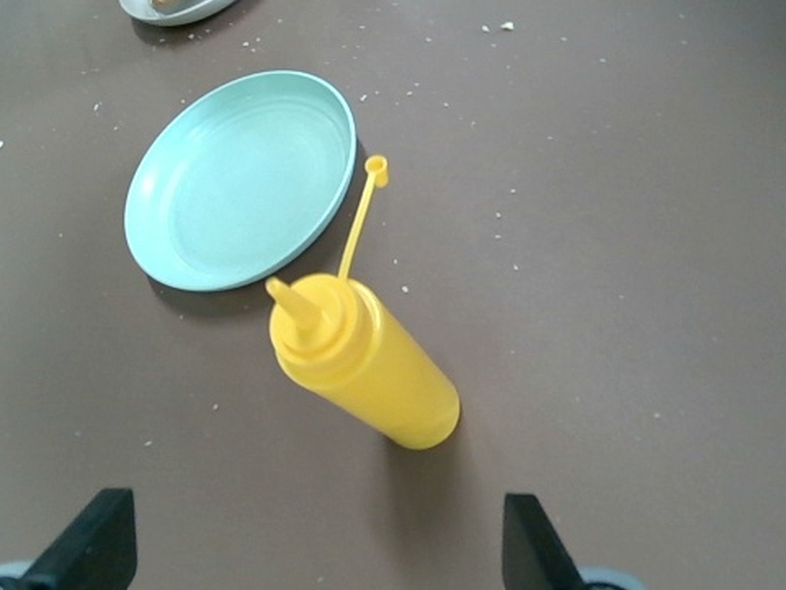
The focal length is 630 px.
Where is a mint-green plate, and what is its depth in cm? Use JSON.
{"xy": [244, 177], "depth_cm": 50.1}
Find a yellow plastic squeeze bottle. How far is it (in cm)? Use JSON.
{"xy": [339, 344], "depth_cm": 23.2}
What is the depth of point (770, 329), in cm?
32.0
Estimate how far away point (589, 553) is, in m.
0.303
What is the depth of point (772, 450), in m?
0.296
